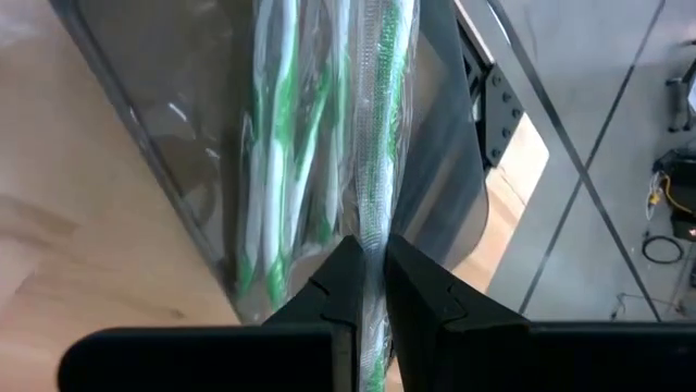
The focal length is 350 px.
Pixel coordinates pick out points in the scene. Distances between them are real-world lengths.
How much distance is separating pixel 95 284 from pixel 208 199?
64 mm

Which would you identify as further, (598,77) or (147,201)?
(598,77)

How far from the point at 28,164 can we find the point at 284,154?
10.4cm

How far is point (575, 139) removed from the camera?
7.451ft

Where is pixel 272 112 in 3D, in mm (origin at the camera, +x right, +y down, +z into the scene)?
(-34, -37, 161)

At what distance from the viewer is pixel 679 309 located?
14.091 feet

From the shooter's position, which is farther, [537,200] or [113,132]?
[537,200]

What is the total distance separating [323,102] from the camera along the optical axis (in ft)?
0.55

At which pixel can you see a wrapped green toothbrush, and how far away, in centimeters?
[380, 142], 10.4 centimeters

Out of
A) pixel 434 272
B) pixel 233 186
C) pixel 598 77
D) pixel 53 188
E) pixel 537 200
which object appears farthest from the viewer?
pixel 598 77

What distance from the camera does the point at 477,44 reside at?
262 mm

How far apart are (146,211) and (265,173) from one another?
6.4cm

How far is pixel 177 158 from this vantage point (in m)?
0.17

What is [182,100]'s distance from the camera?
0.563 ft

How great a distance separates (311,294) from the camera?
69 mm

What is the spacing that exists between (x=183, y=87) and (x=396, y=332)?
0.493ft

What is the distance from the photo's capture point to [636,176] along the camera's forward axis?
2.99 m

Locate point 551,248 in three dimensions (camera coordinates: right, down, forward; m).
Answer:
(1.351, 0.362, 2.317)
